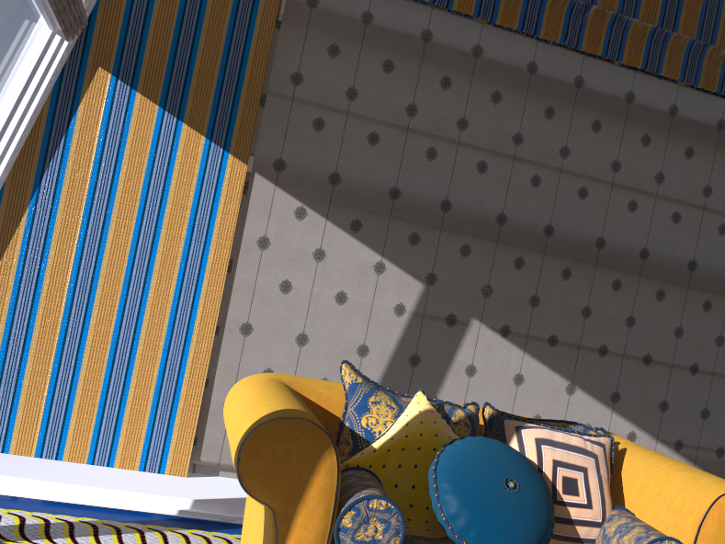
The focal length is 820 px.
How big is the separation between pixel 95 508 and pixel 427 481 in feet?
6.06

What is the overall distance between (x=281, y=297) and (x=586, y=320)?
1.85 metres

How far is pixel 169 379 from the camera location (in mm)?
4304

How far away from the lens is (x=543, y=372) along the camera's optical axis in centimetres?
482

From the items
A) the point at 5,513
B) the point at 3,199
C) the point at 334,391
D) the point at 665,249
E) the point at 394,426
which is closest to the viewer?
the point at 394,426

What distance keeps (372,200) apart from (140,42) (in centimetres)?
145

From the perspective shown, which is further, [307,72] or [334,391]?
[307,72]

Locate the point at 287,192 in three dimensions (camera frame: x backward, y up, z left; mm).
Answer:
(-4465, 429, 407)

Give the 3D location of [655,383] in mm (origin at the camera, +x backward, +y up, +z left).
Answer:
(-4992, -697, -1832)

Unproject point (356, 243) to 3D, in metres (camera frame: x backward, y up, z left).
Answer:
(-4.56, 0.16, 0.03)

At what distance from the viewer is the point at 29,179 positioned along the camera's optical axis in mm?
4146

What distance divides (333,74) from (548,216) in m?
1.49

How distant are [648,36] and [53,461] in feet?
13.4

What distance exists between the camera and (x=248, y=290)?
174 inches

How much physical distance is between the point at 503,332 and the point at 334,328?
39.9 inches

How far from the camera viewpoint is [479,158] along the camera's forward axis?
4.71m

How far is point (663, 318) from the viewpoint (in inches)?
197

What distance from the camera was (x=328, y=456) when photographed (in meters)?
2.36

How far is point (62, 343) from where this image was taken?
4185 mm

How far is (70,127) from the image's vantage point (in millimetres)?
4187

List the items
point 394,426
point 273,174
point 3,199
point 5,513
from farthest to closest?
point 273,174, point 3,199, point 5,513, point 394,426

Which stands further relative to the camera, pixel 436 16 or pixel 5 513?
pixel 436 16

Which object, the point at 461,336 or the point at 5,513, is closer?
the point at 5,513
